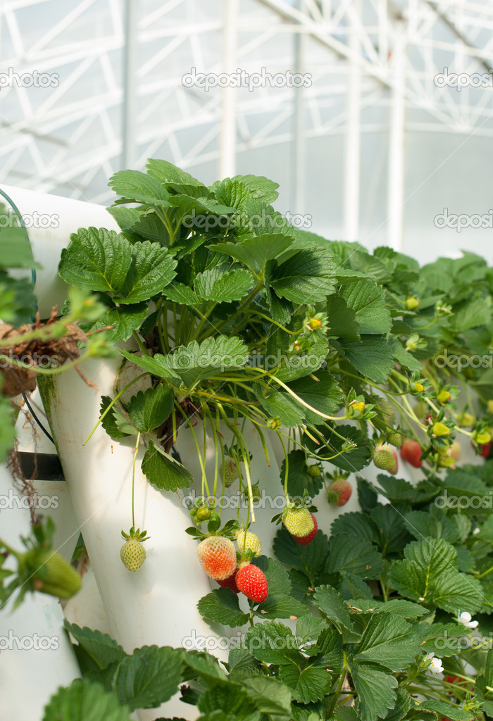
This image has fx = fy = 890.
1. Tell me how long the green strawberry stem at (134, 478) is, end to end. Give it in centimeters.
7.7 cm
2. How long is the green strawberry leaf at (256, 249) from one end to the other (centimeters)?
6.3 cm
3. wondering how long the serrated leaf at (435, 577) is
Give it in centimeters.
8.8 cm
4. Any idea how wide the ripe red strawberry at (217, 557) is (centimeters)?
2.9 cm
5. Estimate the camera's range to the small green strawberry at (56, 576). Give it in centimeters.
47.8 cm
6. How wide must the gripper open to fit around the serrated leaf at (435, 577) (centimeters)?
6.2 cm
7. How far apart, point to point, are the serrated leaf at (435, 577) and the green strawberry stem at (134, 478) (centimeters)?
33.0 cm
